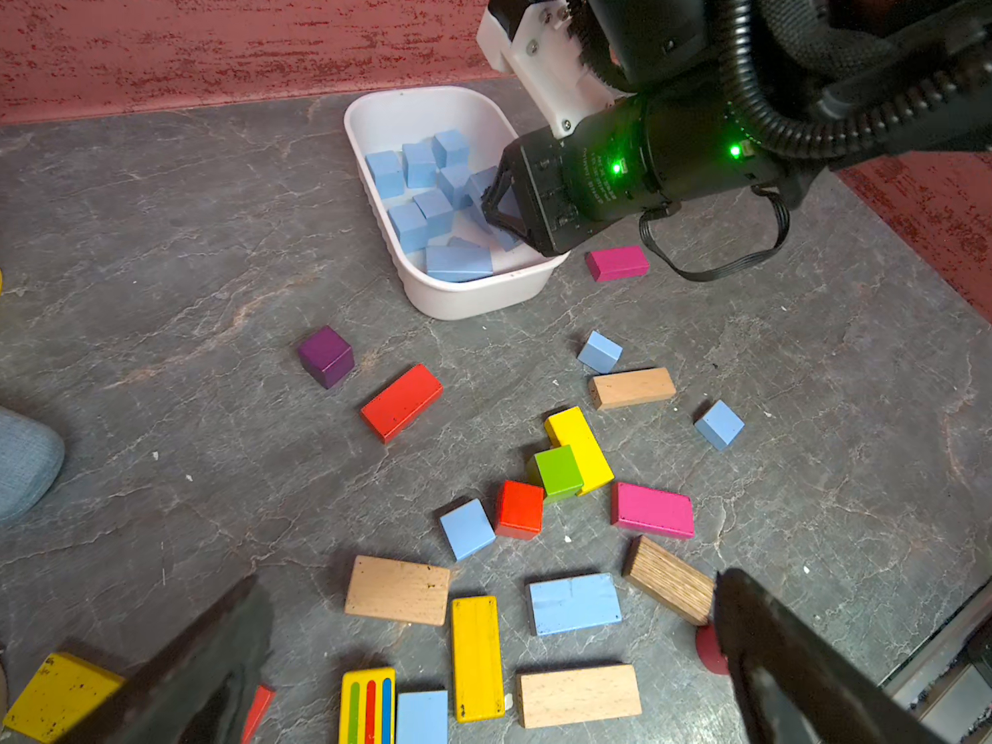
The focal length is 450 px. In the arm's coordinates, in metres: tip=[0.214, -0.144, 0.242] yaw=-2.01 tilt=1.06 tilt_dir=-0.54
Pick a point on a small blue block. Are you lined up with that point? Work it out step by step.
Small blue block: pixel (469, 530)
Where the gripper would land if it went straight down: (429, 637)
Gap right in the image ~ 0.023 m
Gap up in the image ~ 0.059 m
Image right, in the arm's axes = (cos(yaw), sin(yaw)) = (cos(-2.01), sin(-2.01)) = (-0.425, -0.905)
Image up, in the arm's axes = (-sin(yaw), cos(yaw)) = (0.905, -0.425)
Move = gap right * image right + gap up * image up = 0.023 * (-0.425, -0.905) + 0.059 * (0.905, -0.425) = (0.044, -0.046) m
New position = tip + move = (0.214, -0.144) + (0.044, -0.046) = (0.258, -0.190) m
Distance to move = sqrt(0.044**2 + (-0.046)**2) = 0.064 m
Lined up (within 0.02 m)? 0.064 >= 0.02, so no
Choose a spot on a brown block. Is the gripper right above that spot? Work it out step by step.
Brown block: pixel (398, 591)
Where the gripper would land if it went straight down: (429, 637)
Gap right in the image ~ -0.021 m
Gap up in the image ~ 0.022 m
Image right, in the arm's axes = (cos(yaw), sin(yaw)) = (cos(-2.01), sin(-2.01)) = (-0.425, -0.905)
Image up, in the arm's axes = (-sin(yaw), cos(yaw)) = (0.905, -0.425)
Move = gap right * image right + gap up * image up = -0.021 * (-0.425, -0.905) + 0.022 * (0.905, -0.425) = (0.029, 0.010) m
New position = tip + move = (0.214, -0.144) + (0.029, 0.010) = (0.243, -0.134) m
Distance to move = sqrt(0.029**2 + 0.010**2) = 0.031 m
Lined up (within 0.02 m)? 0.031 >= 0.02, so no
